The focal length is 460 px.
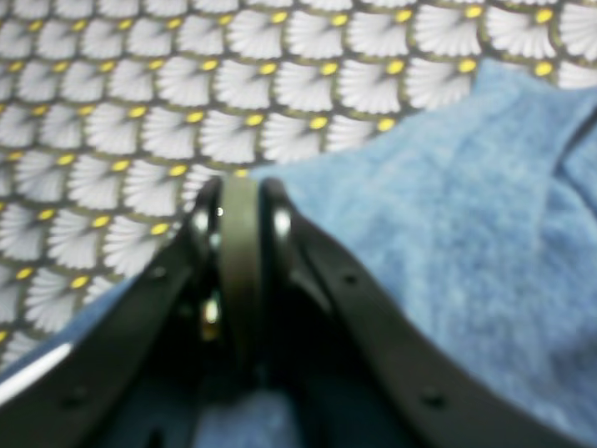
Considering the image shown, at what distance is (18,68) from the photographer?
23.1cm

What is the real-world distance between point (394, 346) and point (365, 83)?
15.2cm

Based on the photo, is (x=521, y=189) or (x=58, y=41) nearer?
(x=521, y=189)

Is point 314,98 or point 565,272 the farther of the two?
point 314,98

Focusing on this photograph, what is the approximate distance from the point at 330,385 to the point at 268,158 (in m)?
0.126

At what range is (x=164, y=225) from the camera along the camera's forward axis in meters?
0.187

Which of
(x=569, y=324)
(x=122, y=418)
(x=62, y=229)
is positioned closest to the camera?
(x=122, y=418)

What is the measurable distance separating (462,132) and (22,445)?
17.3cm

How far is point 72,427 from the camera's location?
50mm

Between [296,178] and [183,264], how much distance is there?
99 mm

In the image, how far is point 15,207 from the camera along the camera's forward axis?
200 mm

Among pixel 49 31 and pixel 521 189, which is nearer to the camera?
pixel 521 189

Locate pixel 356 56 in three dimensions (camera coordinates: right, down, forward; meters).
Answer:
(0.024, -0.072, 0.205)

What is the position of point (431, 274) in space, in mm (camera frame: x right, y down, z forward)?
(44, 17, 158)

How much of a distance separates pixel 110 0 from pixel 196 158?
4.48 inches

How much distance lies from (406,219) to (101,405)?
5.17 inches

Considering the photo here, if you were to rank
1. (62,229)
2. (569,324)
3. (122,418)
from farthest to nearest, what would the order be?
(62,229)
(569,324)
(122,418)

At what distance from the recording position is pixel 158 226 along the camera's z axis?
0.187 m

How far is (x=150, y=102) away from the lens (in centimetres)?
21.1

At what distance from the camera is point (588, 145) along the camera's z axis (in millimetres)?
171

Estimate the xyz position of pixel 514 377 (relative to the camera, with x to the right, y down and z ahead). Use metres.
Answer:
(0.064, 0.046, 0.142)

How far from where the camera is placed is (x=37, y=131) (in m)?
0.214

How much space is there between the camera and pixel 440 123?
185mm
